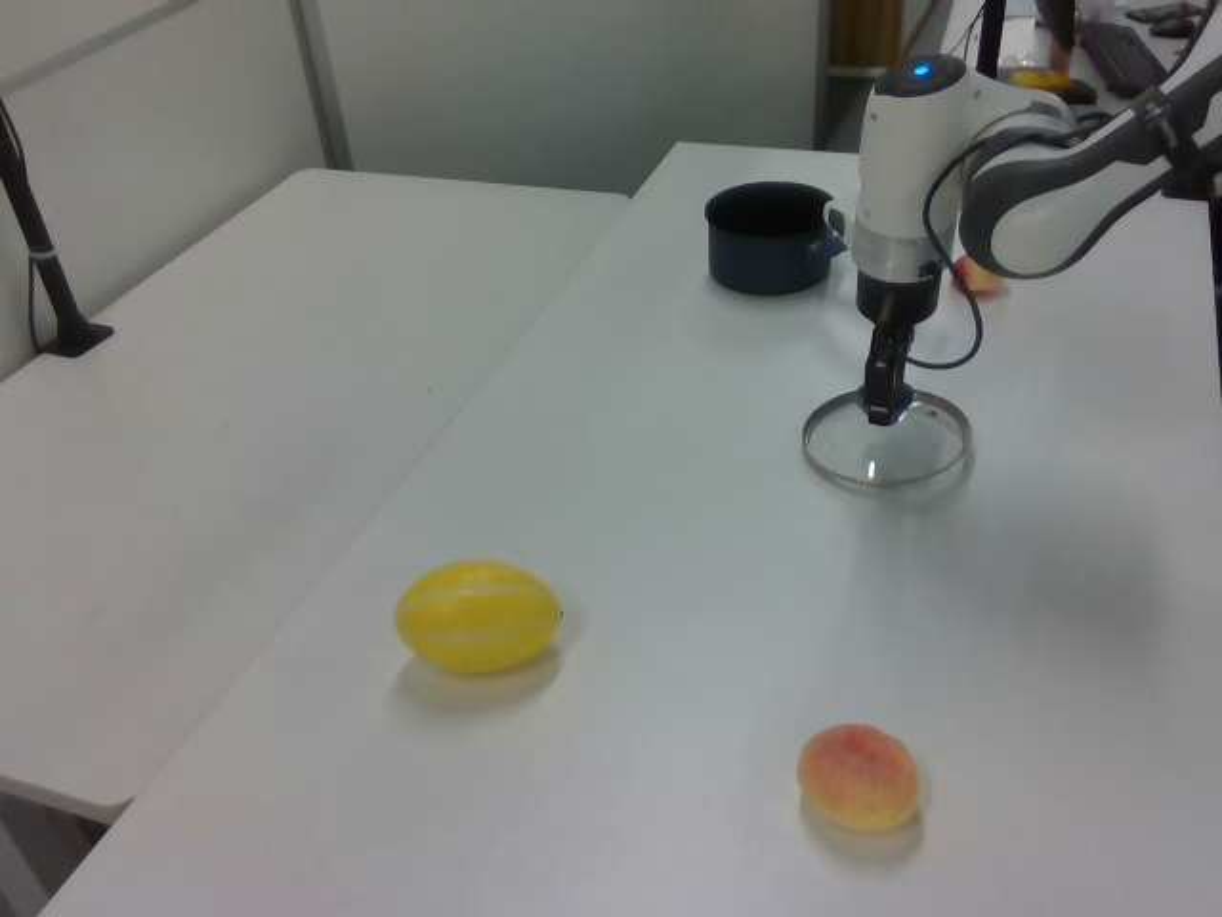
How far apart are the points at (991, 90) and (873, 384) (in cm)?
28.2
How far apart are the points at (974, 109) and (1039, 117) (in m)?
0.05
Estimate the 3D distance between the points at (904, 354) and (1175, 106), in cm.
34.1
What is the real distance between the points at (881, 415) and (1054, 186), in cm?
32.8
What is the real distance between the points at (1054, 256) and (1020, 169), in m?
0.07
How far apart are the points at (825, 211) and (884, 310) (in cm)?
11.3
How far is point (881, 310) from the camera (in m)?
1.07
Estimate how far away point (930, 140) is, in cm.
93.3
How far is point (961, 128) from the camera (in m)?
0.94
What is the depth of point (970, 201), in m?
0.90
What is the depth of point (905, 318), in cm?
106.5
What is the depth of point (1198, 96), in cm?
81.7
